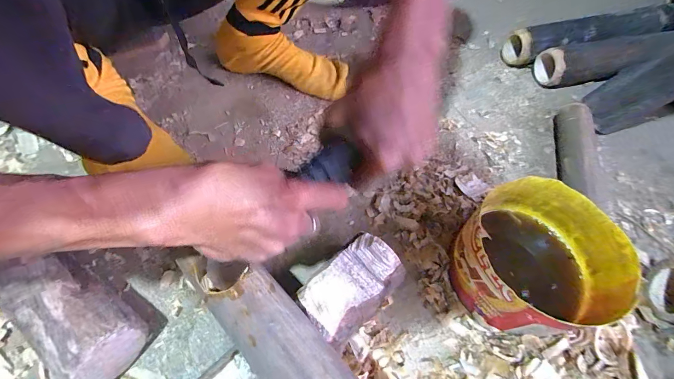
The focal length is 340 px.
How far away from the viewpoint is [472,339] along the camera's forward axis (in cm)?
36.1

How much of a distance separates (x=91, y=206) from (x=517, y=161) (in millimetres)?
508

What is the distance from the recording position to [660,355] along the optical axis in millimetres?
364

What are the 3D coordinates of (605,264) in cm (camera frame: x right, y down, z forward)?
(27.7, 7.7, 35.2)

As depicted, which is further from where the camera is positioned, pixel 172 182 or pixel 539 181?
pixel 539 181

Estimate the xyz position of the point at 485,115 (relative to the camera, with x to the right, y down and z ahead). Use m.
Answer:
(0.239, -0.120, 0.551)

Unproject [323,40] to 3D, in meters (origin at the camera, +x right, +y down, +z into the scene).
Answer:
(-0.025, -0.275, 0.629)

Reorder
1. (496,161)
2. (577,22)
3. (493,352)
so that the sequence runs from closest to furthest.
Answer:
(493,352), (496,161), (577,22)

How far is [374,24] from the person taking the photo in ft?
2.189

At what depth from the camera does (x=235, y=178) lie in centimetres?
22.5

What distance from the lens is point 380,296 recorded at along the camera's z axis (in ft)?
1.142

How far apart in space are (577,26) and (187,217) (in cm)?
71.7

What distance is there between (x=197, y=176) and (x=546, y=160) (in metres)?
0.492

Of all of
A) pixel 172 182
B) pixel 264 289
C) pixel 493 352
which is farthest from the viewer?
pixel 493 352

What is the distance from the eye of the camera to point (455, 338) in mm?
366

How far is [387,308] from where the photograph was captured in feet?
1.245

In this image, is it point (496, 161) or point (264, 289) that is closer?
point (264, 289)

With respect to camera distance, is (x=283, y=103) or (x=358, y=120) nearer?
(x=358, y=120)

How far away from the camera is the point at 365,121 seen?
0.248 m

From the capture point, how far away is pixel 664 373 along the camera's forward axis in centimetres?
35.5

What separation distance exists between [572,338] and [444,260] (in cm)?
14.4

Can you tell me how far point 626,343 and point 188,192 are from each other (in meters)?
0.457

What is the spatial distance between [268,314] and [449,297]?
21.4 centimetres
